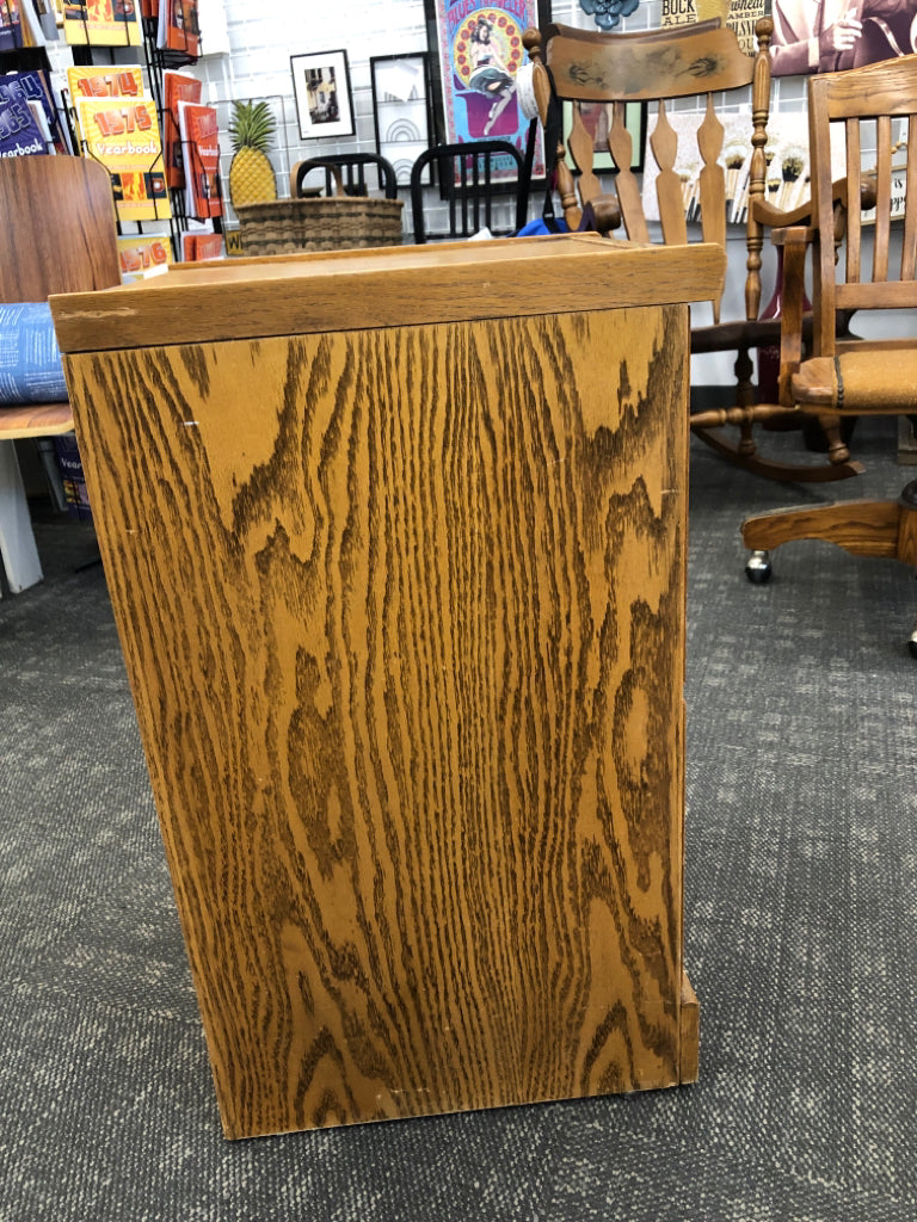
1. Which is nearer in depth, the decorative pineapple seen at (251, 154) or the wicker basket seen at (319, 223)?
the wicker basket
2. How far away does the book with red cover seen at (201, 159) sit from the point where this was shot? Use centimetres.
359.3 centimetres
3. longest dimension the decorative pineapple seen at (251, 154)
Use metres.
0.262 metres
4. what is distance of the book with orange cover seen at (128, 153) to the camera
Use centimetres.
306.8 centimetres
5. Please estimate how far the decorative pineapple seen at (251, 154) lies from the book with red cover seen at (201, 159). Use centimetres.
17.2 centimetres
